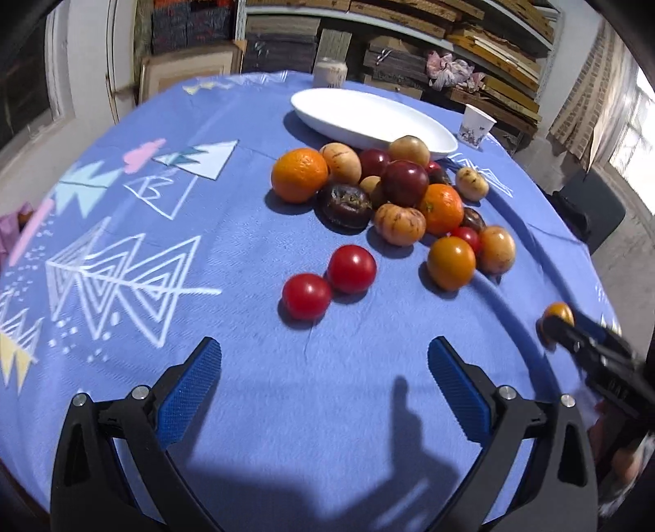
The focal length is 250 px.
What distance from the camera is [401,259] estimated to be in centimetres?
18.8

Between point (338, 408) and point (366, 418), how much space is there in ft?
0.053

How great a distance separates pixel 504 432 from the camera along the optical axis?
0.045 m

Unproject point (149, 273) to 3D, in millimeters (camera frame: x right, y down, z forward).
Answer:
(-122, 2, 146)

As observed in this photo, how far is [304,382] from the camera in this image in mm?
124

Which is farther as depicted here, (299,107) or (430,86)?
(430,86)

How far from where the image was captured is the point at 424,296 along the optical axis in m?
0.169

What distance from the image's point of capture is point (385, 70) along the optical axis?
1.033m

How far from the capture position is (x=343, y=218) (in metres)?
0.187

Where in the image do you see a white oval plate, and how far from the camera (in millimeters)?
(369,116), 369 millimeters

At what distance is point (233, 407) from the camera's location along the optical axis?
108 millimetres

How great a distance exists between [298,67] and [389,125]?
1144mm

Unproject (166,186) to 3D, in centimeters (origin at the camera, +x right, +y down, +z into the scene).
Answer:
(-15.4, -8.1, 20.2)

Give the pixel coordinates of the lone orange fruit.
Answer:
(557, 314)

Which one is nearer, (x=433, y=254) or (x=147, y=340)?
(x=147, y=340)

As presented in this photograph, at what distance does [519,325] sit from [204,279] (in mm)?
235

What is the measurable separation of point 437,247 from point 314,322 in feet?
0.330

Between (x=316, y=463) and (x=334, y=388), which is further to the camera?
(x=334, y=388)

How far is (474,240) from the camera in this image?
0.183 meters
